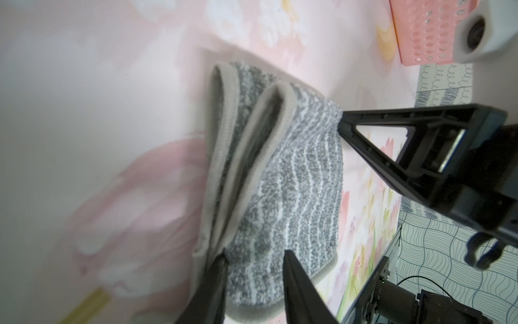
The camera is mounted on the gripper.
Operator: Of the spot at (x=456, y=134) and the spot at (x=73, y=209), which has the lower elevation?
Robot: spot at (x=73, y=209)
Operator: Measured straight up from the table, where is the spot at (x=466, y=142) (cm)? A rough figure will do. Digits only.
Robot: 9
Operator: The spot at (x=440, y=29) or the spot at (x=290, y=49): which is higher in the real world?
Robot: spot at (x=440, y=29)
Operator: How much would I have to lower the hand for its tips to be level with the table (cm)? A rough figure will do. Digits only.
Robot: 2
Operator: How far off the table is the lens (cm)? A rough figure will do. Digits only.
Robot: 8
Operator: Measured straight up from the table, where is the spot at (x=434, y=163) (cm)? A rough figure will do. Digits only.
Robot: 7
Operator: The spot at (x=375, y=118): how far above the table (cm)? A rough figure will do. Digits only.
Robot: 3
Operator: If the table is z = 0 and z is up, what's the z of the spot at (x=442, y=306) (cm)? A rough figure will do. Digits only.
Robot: 10
